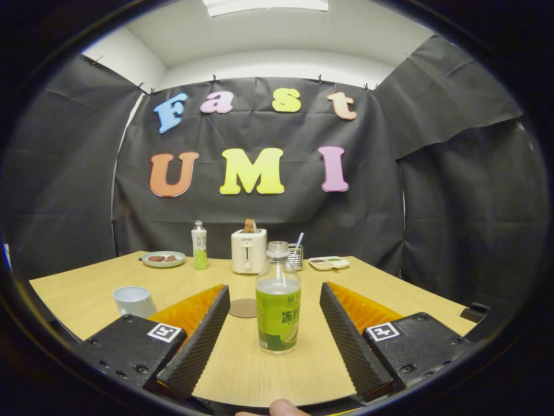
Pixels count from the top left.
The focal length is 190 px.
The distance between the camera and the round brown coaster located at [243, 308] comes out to 354 mm.
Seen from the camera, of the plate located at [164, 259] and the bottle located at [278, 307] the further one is the plate.
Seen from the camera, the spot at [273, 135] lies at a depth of 939 mm.
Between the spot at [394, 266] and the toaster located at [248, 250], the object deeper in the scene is the spot at [394, 266].
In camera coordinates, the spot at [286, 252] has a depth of 214 mm.
